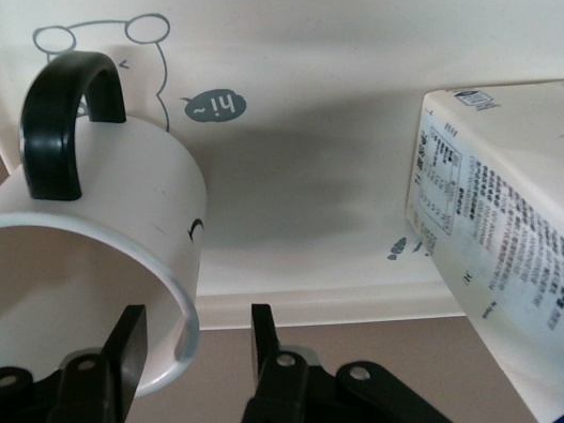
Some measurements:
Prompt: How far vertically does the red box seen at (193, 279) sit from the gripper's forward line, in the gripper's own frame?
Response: Red box not found

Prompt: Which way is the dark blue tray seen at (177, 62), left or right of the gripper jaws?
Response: Not in view

Prompt: Looking at this photo, what's the depth of the white cup seen at (93, 229)?
Response: 120 mm

